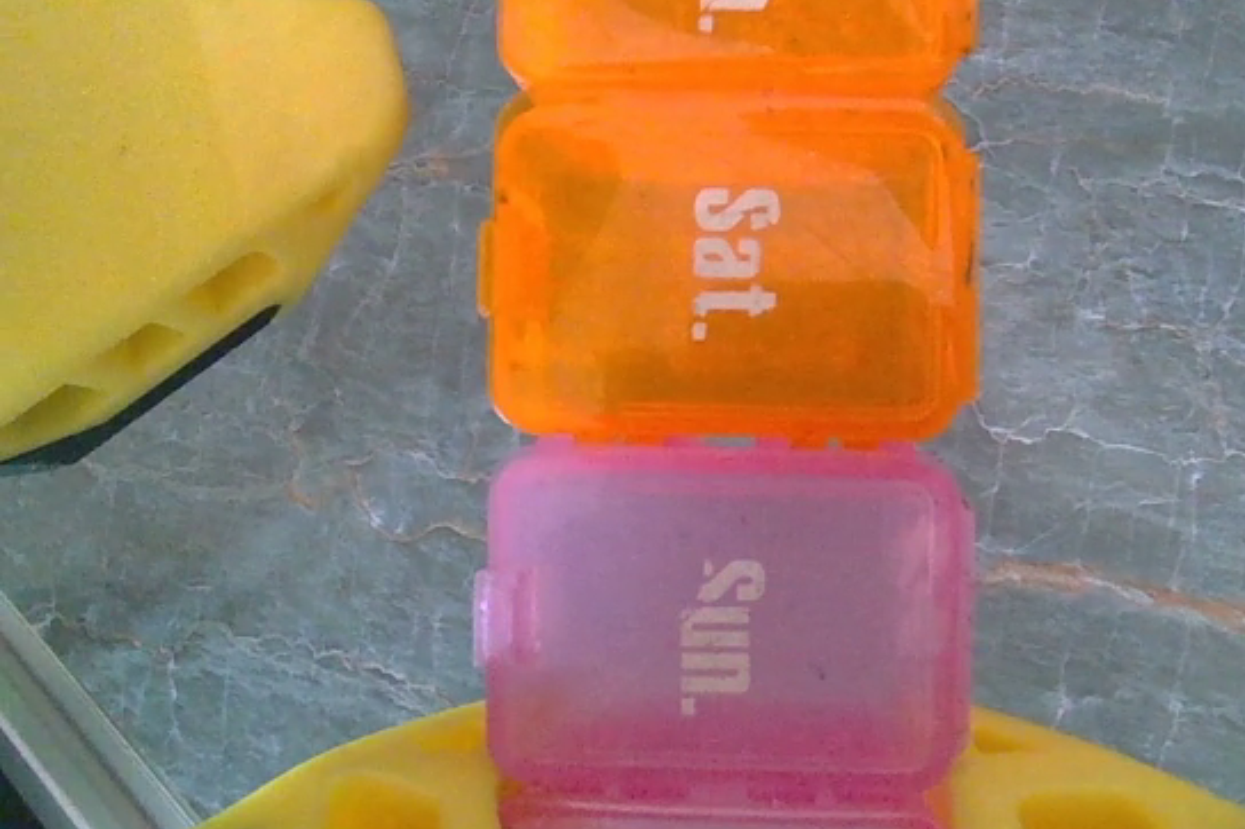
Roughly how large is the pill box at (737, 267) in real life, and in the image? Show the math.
Real size ≈ 4.1 cm
Edge pixels: (481, 264), (975, 270)
Size in pixels = √((975 - 481)² + (270 - 264)²) = 494 px
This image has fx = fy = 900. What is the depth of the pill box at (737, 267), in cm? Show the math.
Distance = focal length × real size / size in pixels = 900 × 4.1 / 494 = 7.5 cm
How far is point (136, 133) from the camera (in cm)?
9.1
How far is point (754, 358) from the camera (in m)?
0.072
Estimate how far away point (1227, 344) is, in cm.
18.5
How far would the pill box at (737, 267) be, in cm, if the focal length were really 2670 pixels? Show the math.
Distance = focal length × real size / size in pixels = 2670 × 4.1 / 494 = 22.2 cm
